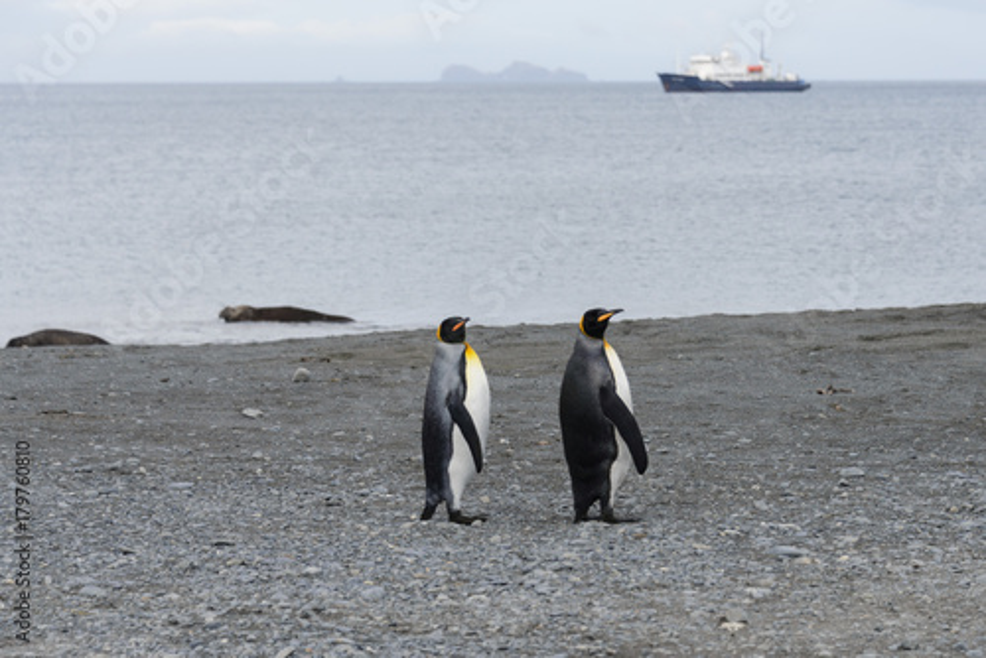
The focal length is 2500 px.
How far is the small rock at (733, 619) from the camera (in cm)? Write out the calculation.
Endpoints: (720, 619), (747, 620)
Real size ~ 12.2 cm
Size in the image = sqrt((747 - 720)**2 + (620 - 619)**2) = 27 px
Distance from the camera = focal length * real size / size in the image = 2500 * 12.2 / 27 = 1129.6 cm
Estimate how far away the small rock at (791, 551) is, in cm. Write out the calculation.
Endpoints: (771, 549), (807, 553)
Real size ~ 18.8 cm
Size in the image = sqrt((807 - 771)**2 + (553 - 549)**2) = 36 px
Distance from the camera = focal length * real size / size in the image = 2500 * 18.8 / 36 = 1305.6 cm
